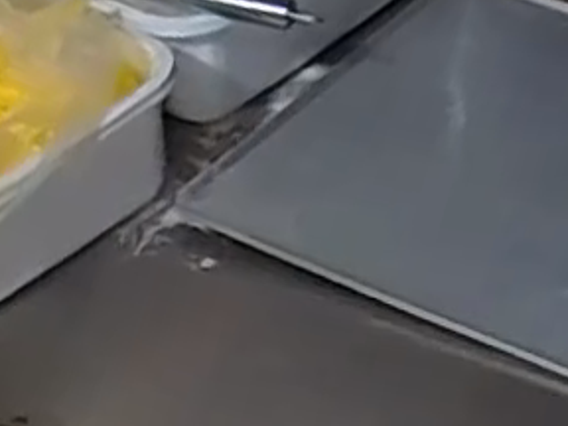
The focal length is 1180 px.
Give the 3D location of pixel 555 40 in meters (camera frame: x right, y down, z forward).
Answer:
(0.181, -0.115, 0.788)

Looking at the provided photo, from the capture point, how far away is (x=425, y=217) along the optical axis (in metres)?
0.63

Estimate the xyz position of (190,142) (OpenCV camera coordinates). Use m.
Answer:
(-0.059, -0.044, 0.758)

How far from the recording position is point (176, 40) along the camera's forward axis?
0.71 m

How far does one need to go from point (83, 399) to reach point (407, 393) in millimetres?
161

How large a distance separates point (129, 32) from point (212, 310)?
190 mm

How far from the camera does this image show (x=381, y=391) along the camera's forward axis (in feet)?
1.88

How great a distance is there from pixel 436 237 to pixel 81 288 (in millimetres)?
197

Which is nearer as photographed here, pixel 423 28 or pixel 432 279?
pixel 432 279

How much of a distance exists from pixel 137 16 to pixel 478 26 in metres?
0.23

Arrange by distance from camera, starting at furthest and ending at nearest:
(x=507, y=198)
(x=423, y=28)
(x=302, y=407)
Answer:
(x=423, y=28) > (x=507, y=198) > (x=302, y=407)

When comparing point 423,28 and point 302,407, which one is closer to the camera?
point 302,407

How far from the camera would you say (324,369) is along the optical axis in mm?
589

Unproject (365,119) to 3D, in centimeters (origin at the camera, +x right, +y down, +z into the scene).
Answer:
(4.8, -5.5, 69.8)

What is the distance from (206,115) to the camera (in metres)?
0.79

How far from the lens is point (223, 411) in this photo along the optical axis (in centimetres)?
57.3

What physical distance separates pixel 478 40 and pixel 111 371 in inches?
13.59

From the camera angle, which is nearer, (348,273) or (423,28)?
(348,273)

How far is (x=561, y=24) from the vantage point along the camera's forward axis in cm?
79.6

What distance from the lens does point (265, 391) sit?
581 mm

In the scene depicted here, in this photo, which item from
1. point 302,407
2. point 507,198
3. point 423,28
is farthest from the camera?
point 423,28

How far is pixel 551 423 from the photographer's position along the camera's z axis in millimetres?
538

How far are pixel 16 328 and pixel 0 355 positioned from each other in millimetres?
22
